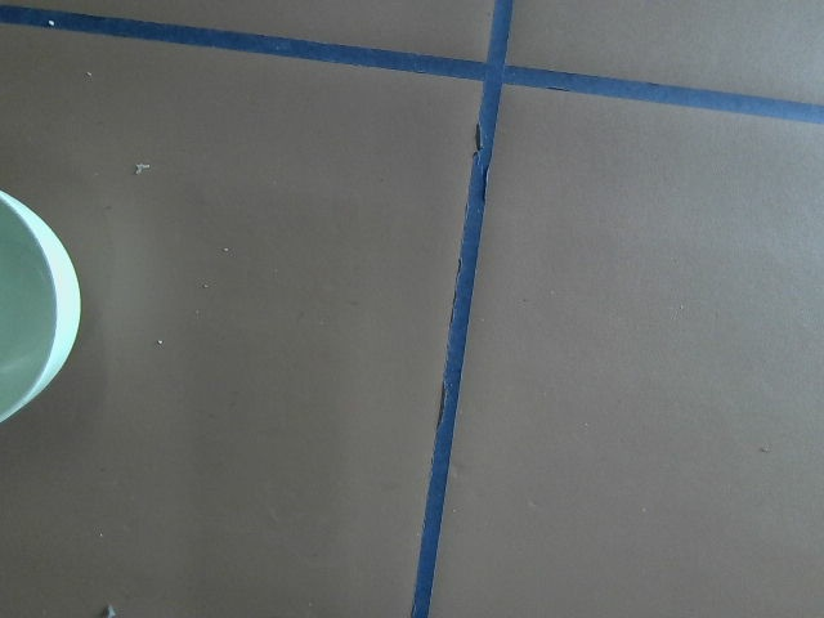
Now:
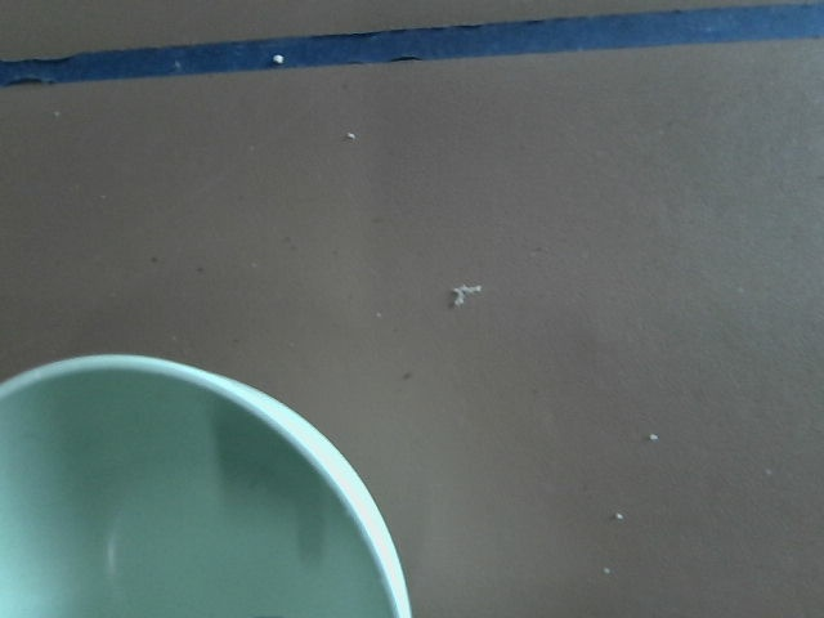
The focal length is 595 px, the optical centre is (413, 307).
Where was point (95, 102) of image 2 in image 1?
out of view
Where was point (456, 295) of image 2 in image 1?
[137, 168]
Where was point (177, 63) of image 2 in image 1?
out of view
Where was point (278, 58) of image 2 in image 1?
[51, 22]
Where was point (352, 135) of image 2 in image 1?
[89, 74]
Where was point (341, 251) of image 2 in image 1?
[78, 137]
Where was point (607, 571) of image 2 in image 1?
[198, 313]
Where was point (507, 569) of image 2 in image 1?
[151, 309]
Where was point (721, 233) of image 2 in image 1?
[269, 154]
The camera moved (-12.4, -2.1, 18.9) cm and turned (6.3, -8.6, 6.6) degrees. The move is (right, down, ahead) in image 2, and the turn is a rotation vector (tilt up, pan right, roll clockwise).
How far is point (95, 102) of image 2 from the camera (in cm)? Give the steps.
Match in image 1: out of view, so can't triangulate
Depth by eye ≈ 20.1 cm
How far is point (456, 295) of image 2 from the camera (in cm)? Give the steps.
Match in image 1: (137, 168)
Lens distortion: small
With the camera's turn undone = (137, 168) rotated by (-6.3, 8.6, -6.6) degrees = (233, 266)
Disparity in x = 233 − 456 = -223 px
Pixels from centre = 233 − 413 = -180 px
Depth = (focal length × move right − pixels from centre × move ahead) ÷ disparity = (595 × (-12.4) − (-180) × 18.9) ÷ (-223) = (-7378 − (-3402)) ÷ (-223) = -3976 ÷ (-223) = 17.8 cm
